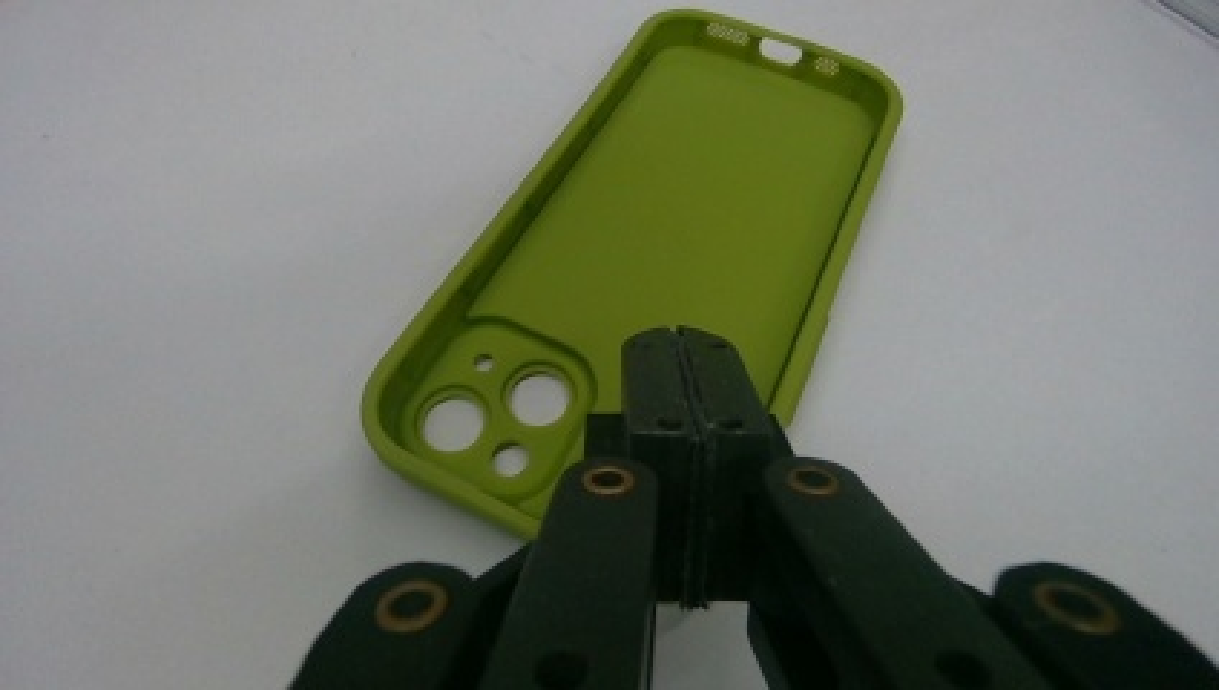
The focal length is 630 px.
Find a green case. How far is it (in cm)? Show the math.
Location: (679, 219)
Opposite edges: (524, 182), (798, 397)
Size in pixels = √((798 − 524)² + (397 − 182)²) = 348 px
Physical size ≈ 8.0 cm
Depth = focal length × physical size ÷ size in pixels = 630 × 8.0 ÷ 348 = 14.5 cm
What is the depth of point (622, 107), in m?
0.173
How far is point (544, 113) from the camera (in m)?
0.175
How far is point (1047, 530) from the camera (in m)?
0.122
